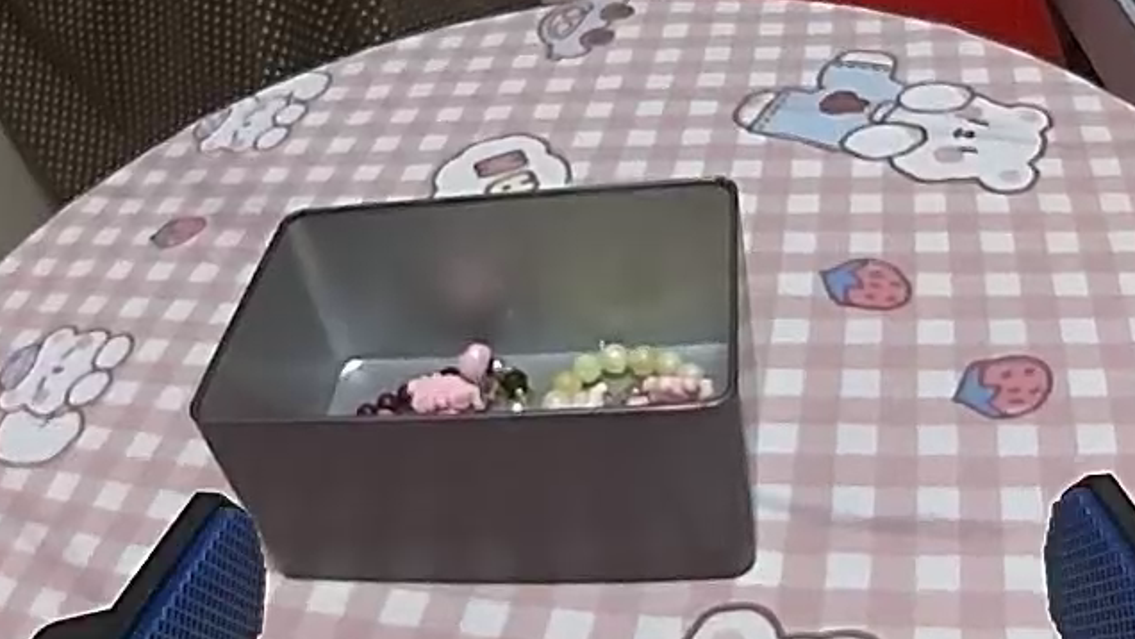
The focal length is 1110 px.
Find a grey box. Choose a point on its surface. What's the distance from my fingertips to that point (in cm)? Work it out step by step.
Where the fingertips would meet: pixel (657, 523), depth ≈ 12.9 cm
Grey box: pixel (359, 300), depth ≈ 35.4 cm
Forward = object depth − fingertip depth = 35.4 − 12.9 = 22.5 cm
Right of the fingertips ≈ -9.6 cm
Down from the fingertips ≈ -1.0 cm
Distance = √(forward² + right² + down²) = √(22.5² + (-9.6)² + (-1.0)²) = 24.5 cm
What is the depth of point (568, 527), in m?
0.279
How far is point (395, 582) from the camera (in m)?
0.302
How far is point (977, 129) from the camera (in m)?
0.450
